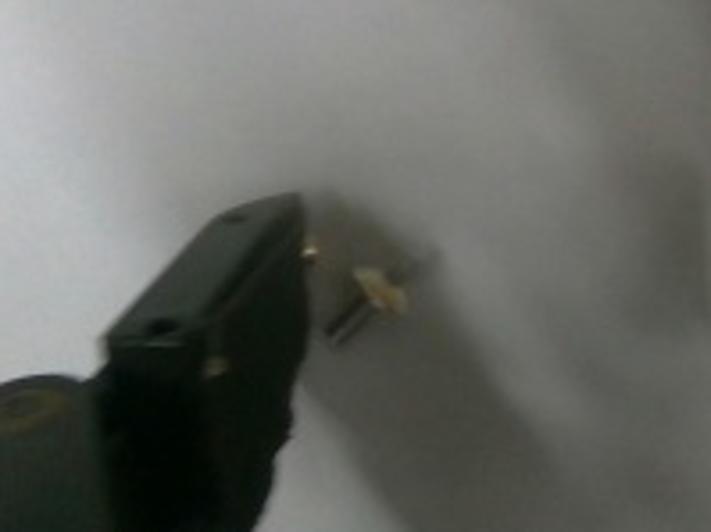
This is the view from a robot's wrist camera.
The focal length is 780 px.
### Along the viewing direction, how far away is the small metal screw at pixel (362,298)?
11.2 centimetres or so.

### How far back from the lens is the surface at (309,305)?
10.9 centimetres or so.

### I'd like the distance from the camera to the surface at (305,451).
Roughly 11.8 centimetres.

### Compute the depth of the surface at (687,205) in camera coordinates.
Maybe 10.8 centimetres.

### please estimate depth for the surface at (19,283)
Roughly 11.4 centimetres from the viewpoint.

